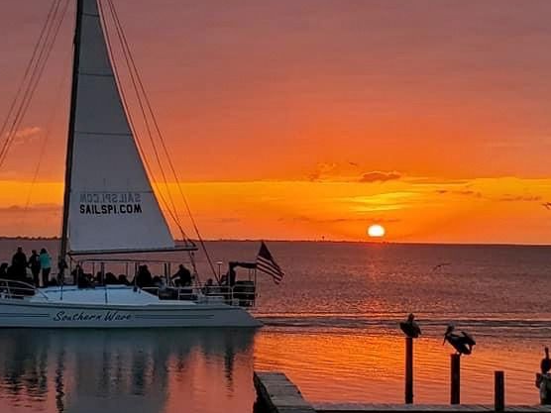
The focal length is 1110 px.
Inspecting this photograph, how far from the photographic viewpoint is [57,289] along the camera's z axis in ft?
138

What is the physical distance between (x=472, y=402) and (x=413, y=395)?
1.43 meters

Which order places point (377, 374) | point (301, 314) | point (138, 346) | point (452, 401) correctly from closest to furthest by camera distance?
point (452, 401) < point (377, 374) < point (138, 346) < point (301, 314)

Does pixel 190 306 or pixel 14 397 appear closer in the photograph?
pixel 14 397

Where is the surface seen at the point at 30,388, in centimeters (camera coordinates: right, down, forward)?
(-618, 460, 2781)

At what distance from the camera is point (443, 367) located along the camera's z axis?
33559 mm

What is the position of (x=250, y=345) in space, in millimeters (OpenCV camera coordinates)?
(-898, 4912, 39331)

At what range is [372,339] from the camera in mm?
43024

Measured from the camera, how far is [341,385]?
28925mm

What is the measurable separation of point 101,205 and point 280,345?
8.95 metres

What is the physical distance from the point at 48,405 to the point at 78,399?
1.15m

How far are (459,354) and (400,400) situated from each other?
305 centimetres

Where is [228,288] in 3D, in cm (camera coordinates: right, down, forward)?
(-192, 335, 4519)

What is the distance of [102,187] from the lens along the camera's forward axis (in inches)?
1671

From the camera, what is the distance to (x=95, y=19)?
140 feet

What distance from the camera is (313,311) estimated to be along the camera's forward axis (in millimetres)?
62710

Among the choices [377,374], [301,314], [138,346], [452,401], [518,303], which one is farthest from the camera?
[518,303]

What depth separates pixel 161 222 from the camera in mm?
43507

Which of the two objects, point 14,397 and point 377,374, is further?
point 377,374

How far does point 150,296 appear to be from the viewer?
42.9 metres

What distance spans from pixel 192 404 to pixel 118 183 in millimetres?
17790

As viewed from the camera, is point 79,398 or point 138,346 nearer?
point 79,398

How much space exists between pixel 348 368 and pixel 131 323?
39.5 feet
